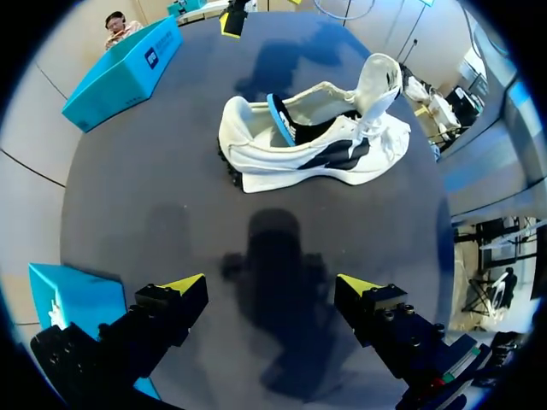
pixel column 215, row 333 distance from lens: 0.202 metres.
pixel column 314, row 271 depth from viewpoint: 0.223 metres.
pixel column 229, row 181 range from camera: 0.250 metres.
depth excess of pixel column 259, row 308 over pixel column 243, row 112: 0.056 metres.
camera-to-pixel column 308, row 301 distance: 0.214 metres.
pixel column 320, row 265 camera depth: 0.225 metres.
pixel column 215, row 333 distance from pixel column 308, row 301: 0.138 metres.
